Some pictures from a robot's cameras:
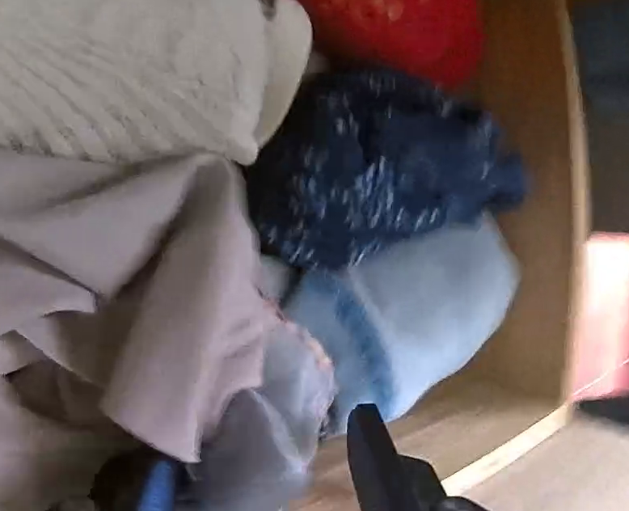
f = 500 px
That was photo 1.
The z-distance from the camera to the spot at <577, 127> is 0.143 m.
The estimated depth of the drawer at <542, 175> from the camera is 0.153 m.
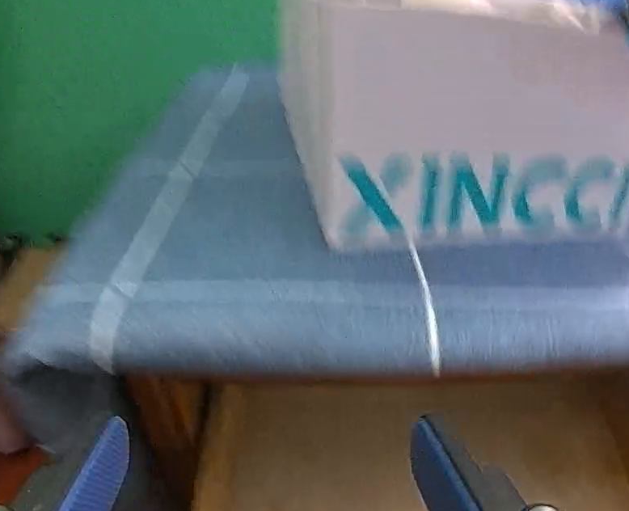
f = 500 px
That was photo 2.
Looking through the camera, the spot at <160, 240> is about 0.235 m away.
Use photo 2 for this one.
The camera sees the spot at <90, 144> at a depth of 0.629 m.
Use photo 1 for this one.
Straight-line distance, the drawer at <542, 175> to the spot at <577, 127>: 0.021 m.
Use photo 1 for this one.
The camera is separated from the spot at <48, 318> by 0.081 m.
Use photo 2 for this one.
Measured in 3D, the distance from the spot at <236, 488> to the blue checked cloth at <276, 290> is 0.232 m.
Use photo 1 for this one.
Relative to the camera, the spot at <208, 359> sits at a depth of 0.088 m.
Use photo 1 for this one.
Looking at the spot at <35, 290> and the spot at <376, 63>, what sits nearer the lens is the spot at <35, 290>.
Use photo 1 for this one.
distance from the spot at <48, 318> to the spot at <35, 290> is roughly 0.006 m
